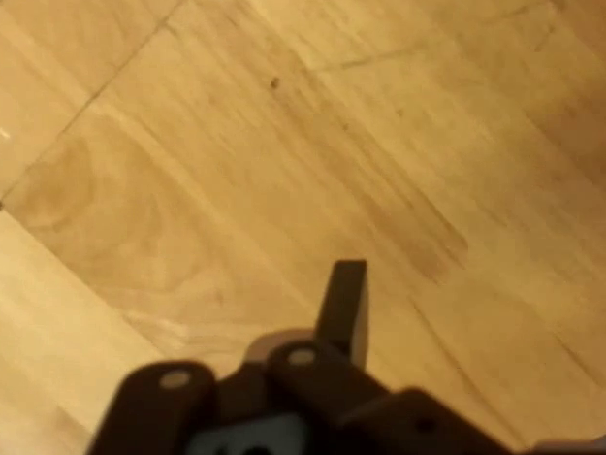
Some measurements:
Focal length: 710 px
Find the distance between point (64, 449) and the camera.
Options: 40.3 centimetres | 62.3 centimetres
40.3 centimetres
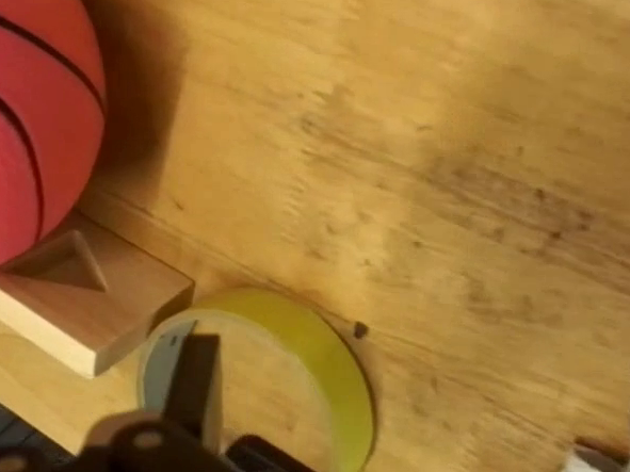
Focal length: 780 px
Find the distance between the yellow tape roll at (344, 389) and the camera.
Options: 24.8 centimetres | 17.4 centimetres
24.8 centimetres
